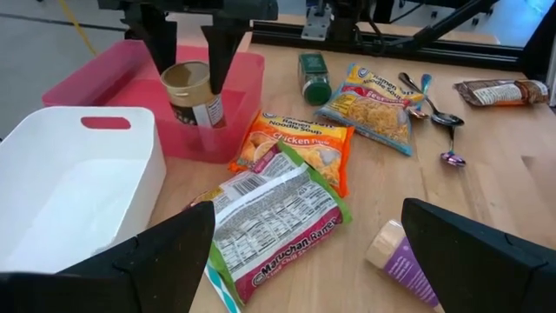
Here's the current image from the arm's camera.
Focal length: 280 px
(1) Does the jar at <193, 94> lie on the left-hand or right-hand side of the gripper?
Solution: Left
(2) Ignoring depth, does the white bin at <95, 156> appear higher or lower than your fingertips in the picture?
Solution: Higher
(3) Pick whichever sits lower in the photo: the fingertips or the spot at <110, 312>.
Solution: The spot at <110, 312>
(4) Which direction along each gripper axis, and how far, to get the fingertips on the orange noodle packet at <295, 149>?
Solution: 0.8 cm to the right, 4.8 cm down, 22.3 cm forward
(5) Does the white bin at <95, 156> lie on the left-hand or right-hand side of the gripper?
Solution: Left
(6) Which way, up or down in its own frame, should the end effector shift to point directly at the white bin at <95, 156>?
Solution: Down
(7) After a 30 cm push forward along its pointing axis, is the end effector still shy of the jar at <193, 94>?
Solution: No
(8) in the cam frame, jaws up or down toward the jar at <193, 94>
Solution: Up
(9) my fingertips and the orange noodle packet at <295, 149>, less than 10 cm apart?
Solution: No
